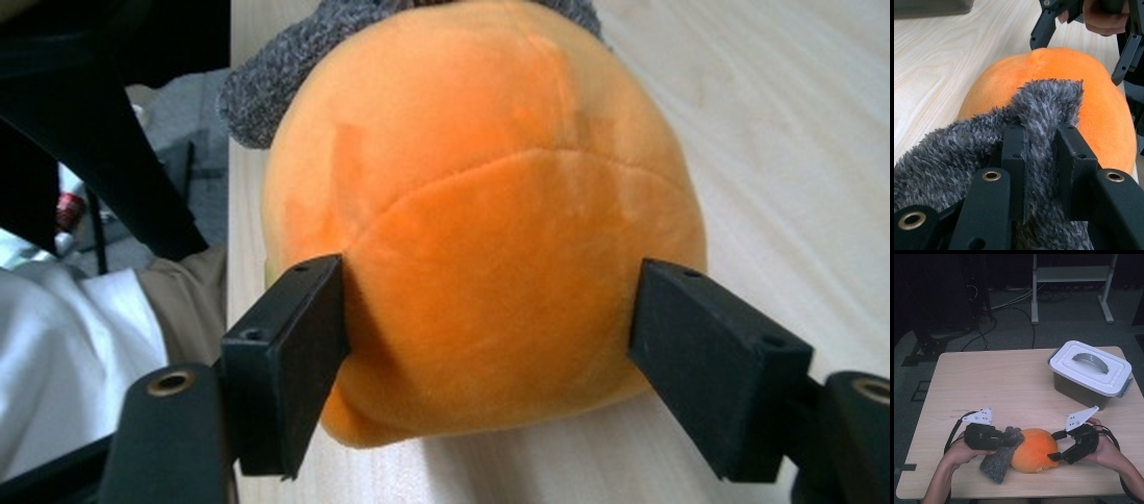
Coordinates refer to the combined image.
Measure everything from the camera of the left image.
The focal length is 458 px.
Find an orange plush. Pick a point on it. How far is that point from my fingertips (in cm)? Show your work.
Where the fingertips would meet: at (480, 278), depth ≈ 11.2 cm
Orange plush: at (483, 210), depth ≈ 8.4 cm
Ahead = object depth − fingertip depth = 8.4 − 11.2 = -2.8 cm
Right of the fingertips ≈ -0.2 cm
Down from the fingertips ≈ -1.4 cm
Straight-line distance = √(ahead² + right² + down²) = √((-2.8)² + (-0.2)² + (-1.4)²) = 3.1 cm
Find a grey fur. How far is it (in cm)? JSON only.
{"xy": [303, 53], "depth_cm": 16.0}
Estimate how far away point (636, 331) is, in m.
0.10
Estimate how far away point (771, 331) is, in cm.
6.6
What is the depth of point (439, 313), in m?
0.09
